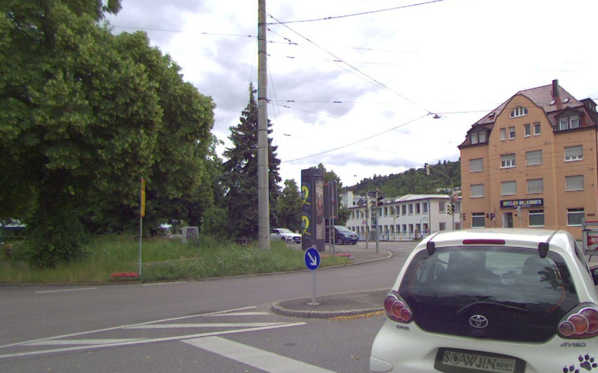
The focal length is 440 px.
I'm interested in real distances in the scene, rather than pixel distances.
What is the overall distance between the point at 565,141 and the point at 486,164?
8.98m

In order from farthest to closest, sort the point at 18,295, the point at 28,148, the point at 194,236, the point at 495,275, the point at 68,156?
the point at 194,236 > the point at 28,148 > the point at 68,156 > the point at 18,295 > the point at 495,275

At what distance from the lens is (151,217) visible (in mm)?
35673

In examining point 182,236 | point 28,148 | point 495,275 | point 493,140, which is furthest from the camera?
point 493,140

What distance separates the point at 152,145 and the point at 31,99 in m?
4.76

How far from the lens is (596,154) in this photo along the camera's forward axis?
4715 cm

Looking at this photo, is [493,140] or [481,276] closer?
[481,276]

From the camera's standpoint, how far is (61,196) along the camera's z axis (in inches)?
726

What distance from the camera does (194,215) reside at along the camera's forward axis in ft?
126

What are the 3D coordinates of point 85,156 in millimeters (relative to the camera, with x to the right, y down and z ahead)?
(-7451, -996, 16194)

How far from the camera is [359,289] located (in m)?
9.01

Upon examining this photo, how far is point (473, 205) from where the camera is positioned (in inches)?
2157

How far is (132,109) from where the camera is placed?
15.9 meters

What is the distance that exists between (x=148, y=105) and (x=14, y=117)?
4.00 m

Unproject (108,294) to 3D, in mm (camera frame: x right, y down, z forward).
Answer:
(-4455, 2457, 10605)

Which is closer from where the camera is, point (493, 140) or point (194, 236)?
point (194, 236)

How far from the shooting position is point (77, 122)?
14.6 meters

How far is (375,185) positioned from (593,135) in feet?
118

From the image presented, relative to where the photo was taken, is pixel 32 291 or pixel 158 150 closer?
pixel 32 291

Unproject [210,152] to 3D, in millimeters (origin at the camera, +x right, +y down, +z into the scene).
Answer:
(-9304, -3446, 47949)

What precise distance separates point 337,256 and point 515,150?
4093cm

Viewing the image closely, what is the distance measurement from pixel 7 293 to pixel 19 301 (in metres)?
2.15

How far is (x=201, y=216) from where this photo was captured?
1283 inches
